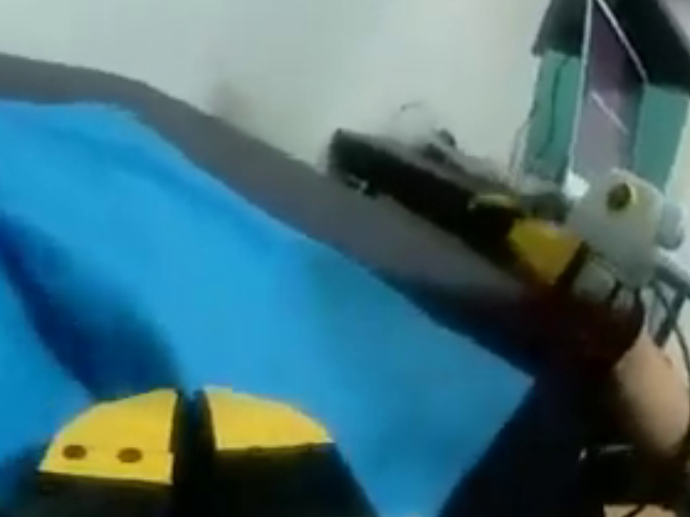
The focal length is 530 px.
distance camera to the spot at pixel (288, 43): 39.2 inches
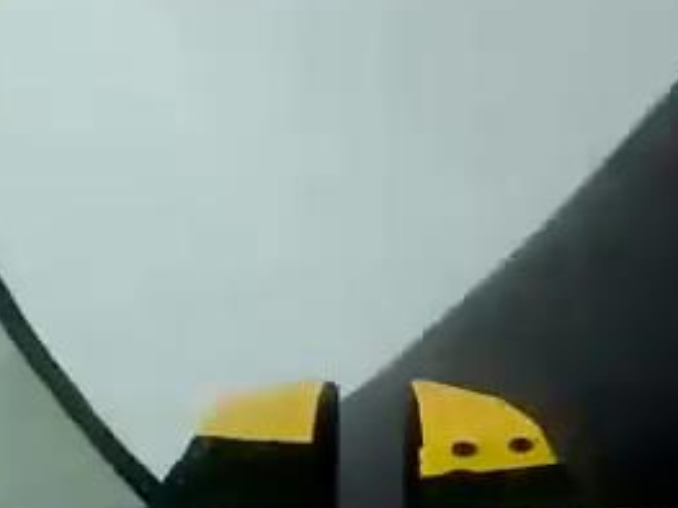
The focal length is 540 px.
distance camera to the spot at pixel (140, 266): 32.9 inches
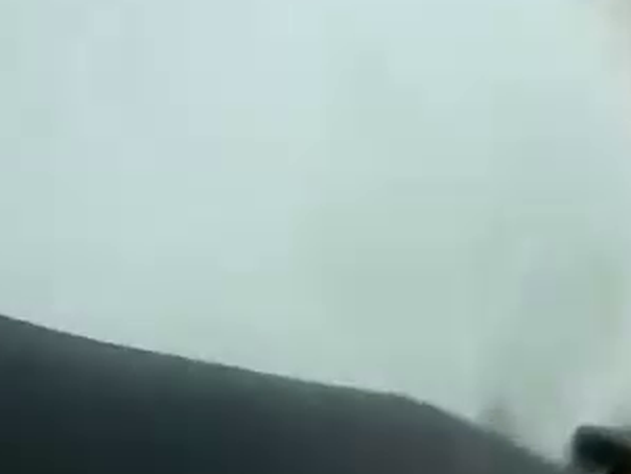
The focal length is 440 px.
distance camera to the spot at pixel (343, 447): 13.9 inches
